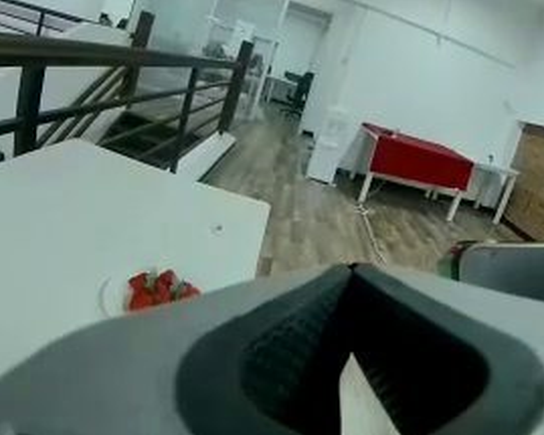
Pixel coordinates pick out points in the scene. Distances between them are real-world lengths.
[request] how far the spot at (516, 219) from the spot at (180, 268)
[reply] ~4.112 m
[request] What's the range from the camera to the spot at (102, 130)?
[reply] ~3.435 m
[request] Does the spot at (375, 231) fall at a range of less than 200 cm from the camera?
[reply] No
